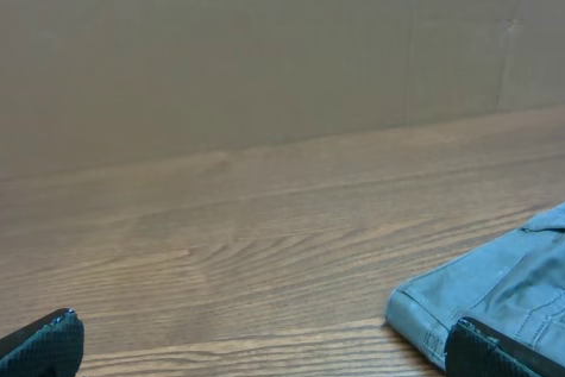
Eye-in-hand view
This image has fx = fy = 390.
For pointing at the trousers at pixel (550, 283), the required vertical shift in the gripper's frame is down.
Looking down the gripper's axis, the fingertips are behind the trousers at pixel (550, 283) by 17 centimetres.
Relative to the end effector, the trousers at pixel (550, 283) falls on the right.
